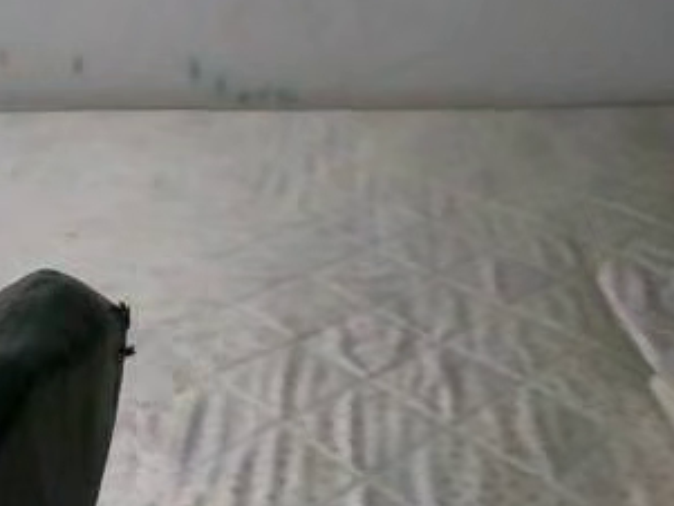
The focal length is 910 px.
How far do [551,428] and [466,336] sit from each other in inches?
5.59

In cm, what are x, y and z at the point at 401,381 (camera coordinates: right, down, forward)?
(5.6, 11.1, 77.6)

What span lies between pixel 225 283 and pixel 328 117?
0.503 meters

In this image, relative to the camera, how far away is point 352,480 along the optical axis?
667mm

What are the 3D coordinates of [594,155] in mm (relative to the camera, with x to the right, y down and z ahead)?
(340, -127, 1203)

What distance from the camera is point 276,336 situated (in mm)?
840

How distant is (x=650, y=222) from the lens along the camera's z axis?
1029 mm

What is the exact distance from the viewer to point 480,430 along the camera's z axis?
716mm

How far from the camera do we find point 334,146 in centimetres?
126.6

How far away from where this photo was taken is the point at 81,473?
0.087 meters

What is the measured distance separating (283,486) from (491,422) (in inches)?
7.01

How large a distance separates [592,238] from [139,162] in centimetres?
60.0

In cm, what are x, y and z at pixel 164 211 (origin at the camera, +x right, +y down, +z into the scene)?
(-20.4, -4.8, 109.1)

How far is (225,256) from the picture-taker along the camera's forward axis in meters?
0.983

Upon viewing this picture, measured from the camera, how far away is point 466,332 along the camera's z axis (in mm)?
842

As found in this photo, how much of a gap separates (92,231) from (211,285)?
0.199m

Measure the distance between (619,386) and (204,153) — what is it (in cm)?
68.7

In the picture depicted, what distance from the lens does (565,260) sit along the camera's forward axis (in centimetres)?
96.1
